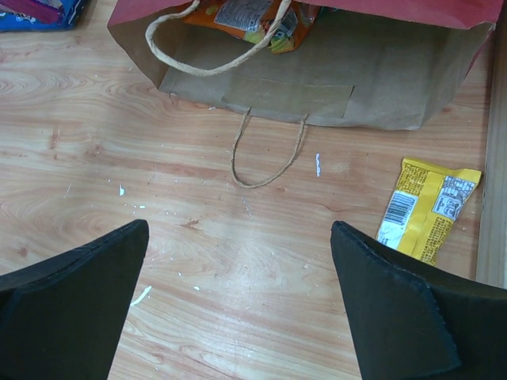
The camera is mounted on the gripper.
Which of the orange packet at (245, 16) or the yellow packet at (428, 207) would come nearer the other if slid rightward in the camera's view? The orange packet.
If a hand at the photo's centre reaches for the yellow packet at (428, 207), does it go right or left? Right.
